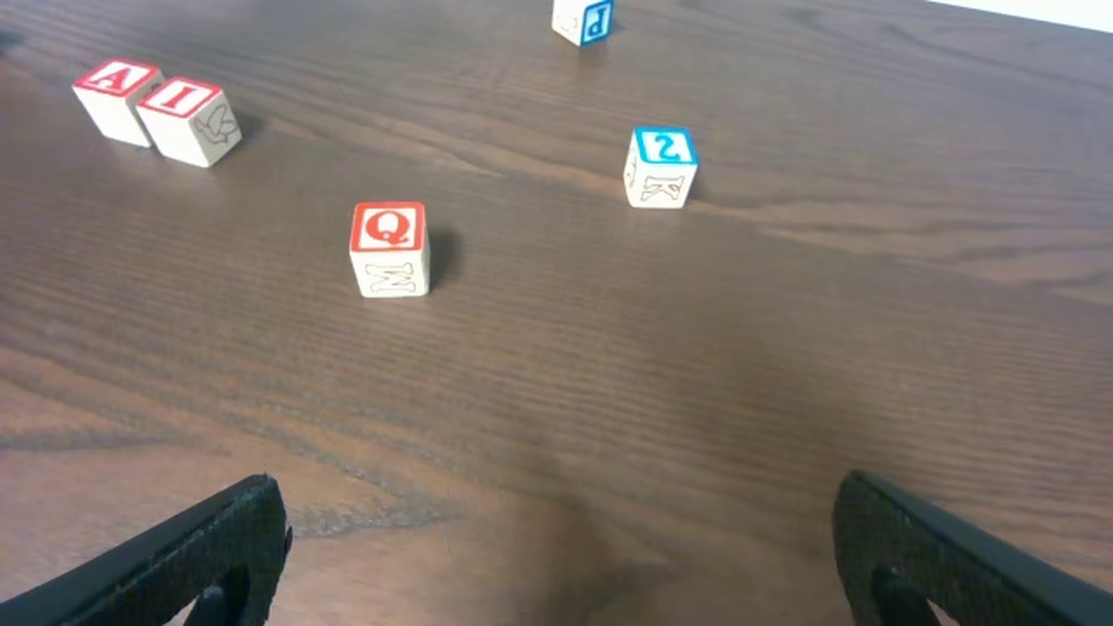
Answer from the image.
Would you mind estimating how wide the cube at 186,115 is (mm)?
The cube at 186,115: about 43 mm.
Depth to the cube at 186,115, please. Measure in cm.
About 27.6 cm.
